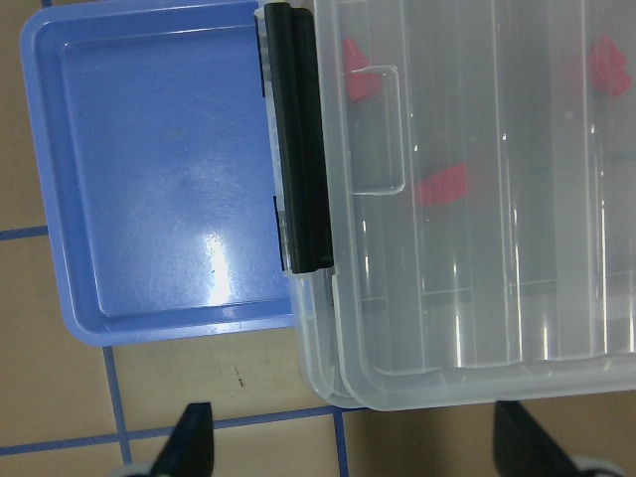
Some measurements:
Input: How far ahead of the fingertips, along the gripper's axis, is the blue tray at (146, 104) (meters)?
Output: Close to 0.325 m.
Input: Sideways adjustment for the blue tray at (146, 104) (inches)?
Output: 7.5 in left, roughly.
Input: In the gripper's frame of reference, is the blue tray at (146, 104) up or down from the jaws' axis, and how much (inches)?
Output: It's 6.4 in up in the gripper's frame.
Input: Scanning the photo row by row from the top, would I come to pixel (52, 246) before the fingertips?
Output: Yes.
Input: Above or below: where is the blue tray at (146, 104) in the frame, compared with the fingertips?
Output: The blue tray at (146, 104) appears above the fingertips in the frame.
